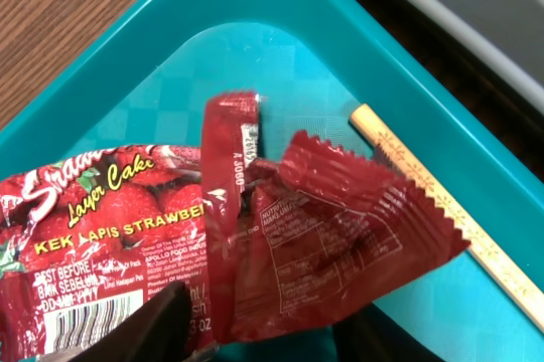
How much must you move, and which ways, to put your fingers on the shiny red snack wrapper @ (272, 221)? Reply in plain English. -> That's 0.1 inches to the right, 1.0 inches up and 0.0 inches back.
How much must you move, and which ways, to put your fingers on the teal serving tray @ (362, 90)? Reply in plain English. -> That's 1.3 inches to the right, 2.0 inches up and 1.5 inches forward.
